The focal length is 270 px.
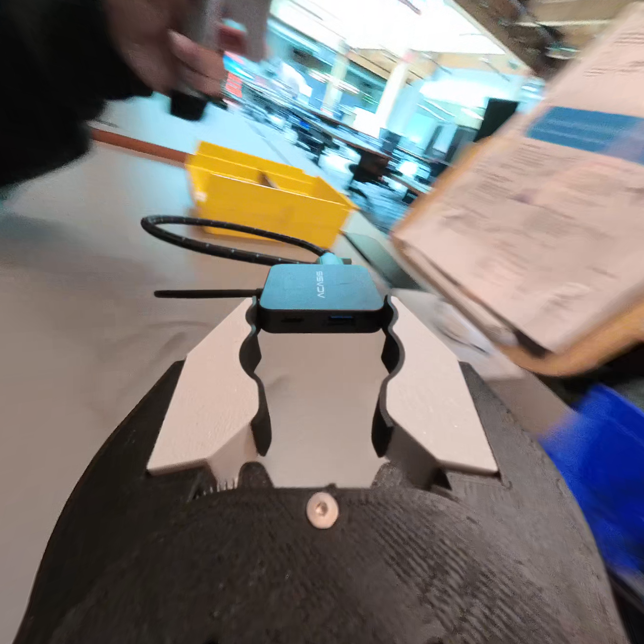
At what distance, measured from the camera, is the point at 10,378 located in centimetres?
20.8

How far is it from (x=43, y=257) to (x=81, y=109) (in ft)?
0.540

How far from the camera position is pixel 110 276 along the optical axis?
32.3cm

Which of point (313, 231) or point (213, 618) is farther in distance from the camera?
point (313, 231)

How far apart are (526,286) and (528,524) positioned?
0.363 metres

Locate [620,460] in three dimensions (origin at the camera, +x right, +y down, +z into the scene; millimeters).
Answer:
(337, 156, 305)

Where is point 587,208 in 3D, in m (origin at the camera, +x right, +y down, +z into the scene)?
(0.317, -0.136, 0.322)

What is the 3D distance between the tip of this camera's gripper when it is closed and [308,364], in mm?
183

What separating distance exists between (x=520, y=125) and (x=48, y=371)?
64.8cm

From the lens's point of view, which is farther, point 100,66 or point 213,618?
point 100,66

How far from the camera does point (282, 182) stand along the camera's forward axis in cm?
65.3

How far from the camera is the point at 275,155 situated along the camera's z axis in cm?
107.7

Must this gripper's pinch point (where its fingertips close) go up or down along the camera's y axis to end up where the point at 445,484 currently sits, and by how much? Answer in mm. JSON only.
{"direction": "down", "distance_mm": 50}

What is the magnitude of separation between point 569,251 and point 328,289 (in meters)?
0.350

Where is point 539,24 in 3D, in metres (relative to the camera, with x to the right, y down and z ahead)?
(3.673, -5.029, 4.570)

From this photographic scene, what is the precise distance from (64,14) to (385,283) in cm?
52.4

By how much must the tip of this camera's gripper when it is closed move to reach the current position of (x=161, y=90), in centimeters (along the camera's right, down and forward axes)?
(-15.0, -20.2, 9.9)

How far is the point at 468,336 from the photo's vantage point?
49.5cm

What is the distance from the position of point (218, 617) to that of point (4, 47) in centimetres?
40.9

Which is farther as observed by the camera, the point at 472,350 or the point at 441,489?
the point at 472,350

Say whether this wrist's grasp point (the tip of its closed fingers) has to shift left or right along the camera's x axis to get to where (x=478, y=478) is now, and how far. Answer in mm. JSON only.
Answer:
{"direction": "right", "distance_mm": 34}

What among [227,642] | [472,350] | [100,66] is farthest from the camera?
[472,350]

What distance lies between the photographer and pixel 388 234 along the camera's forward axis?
3312mm

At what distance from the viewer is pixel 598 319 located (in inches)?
11.28

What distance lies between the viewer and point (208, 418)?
70 millimetres

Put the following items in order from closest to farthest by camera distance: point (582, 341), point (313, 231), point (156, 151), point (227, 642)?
point (227, 642)
point (582, 341)
point (313, 231)
point (156, 151)

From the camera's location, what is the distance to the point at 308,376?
1.017 ft
